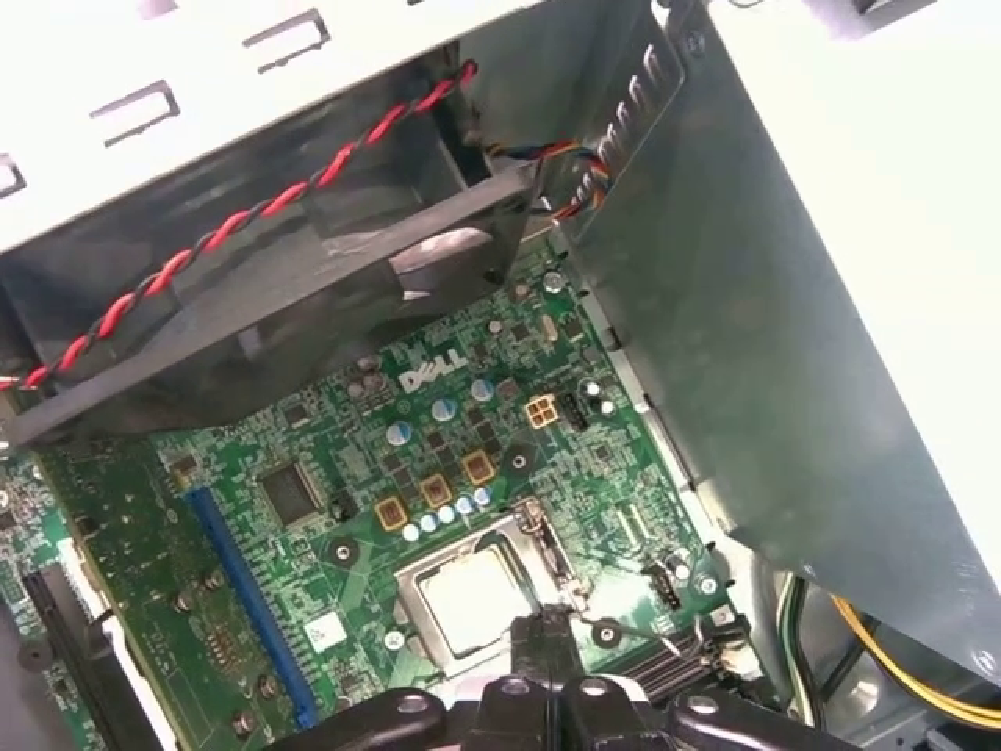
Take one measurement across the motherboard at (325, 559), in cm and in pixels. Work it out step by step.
Actual size ~ 18.3 cm
Opposite edges: (130, 644), (644, 423)
Size in the image = sqrt((644 - 130)**2 + (644 - 423)**2) = 559 px
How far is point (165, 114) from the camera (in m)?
0.081
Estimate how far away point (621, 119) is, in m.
0.149
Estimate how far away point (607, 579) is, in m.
0.240
